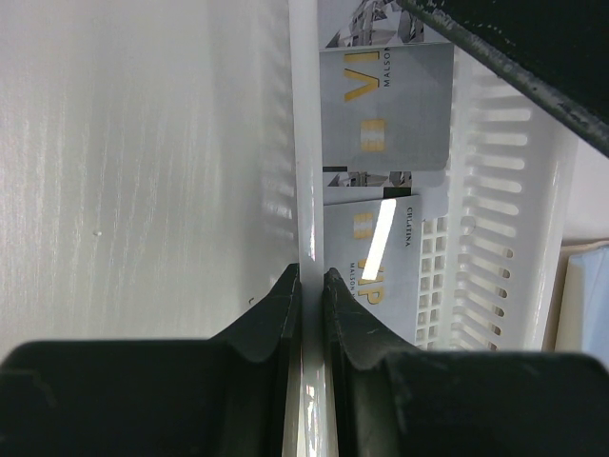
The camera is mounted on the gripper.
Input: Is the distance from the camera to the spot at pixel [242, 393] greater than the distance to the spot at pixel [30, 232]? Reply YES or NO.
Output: NO.
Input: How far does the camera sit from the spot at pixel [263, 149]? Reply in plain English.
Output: It's about 0.142 metres away.
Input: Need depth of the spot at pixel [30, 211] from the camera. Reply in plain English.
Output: Approximately 0.120 metres.
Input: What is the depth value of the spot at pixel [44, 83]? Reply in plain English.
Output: It's 0.112 metres away.
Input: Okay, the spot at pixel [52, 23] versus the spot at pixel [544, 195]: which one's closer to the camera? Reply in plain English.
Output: It's the spot at pixel [52, 23].
